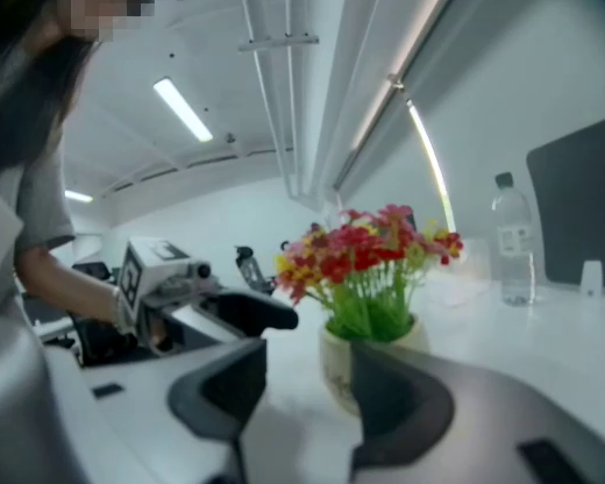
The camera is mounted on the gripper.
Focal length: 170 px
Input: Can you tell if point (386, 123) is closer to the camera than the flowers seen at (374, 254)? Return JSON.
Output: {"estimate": false}
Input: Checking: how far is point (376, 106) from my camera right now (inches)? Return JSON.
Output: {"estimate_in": 38.6}
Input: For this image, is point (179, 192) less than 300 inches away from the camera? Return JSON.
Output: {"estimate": true}
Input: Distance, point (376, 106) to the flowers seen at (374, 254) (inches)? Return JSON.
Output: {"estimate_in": 52.6}
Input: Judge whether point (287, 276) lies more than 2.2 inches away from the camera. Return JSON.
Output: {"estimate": true}
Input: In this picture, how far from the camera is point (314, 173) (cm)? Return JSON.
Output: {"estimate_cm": 244.6}
